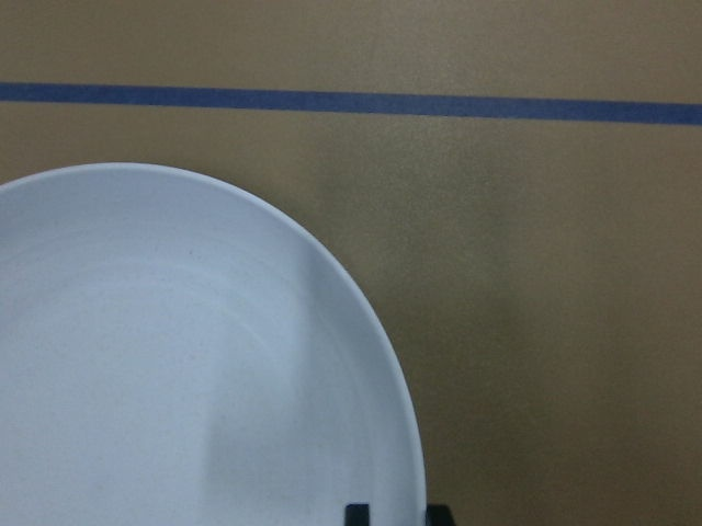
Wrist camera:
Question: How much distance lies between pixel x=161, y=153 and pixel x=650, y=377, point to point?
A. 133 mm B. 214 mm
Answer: B

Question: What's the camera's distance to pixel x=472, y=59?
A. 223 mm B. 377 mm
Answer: A

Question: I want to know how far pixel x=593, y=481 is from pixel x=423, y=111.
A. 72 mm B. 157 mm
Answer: B

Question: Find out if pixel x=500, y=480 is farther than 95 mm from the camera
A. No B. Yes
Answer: B

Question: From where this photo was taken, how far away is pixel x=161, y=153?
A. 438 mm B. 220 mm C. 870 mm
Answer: B

